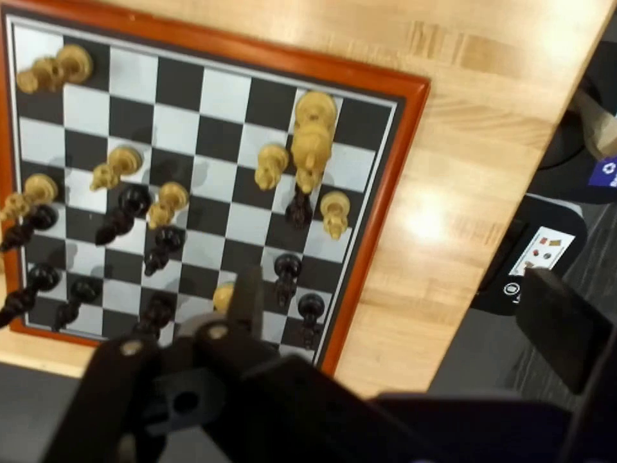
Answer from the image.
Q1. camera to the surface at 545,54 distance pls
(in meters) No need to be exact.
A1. 0.39 meters

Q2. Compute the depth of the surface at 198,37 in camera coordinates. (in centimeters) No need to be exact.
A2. 38 centimeters

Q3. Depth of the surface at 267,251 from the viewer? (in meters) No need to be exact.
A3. 0.47 meters

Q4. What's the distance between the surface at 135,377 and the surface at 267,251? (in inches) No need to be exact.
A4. 15 inches

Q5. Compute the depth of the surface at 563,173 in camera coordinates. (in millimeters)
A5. 915 millimeters

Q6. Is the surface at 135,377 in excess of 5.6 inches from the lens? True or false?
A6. false

